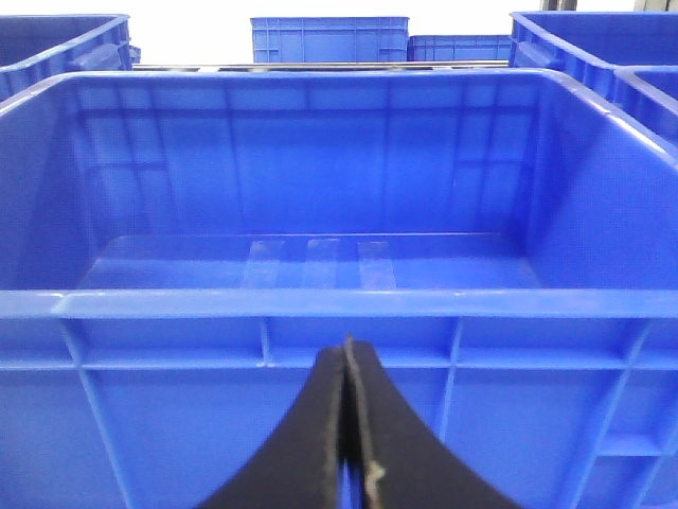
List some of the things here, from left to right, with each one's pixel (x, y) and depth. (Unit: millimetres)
- blue plastic bin: [33, 49], 737 mm
- blue plastic bin: [179, 252], 495 mm
- blue plastic bin: [348, 39], 1392 mm
- blue plastic bin: [431, 48], 1365 mm
- blue plastic bin: [588, 47], 737 mm
- blue plastic bin: [649, 94], 381 mm

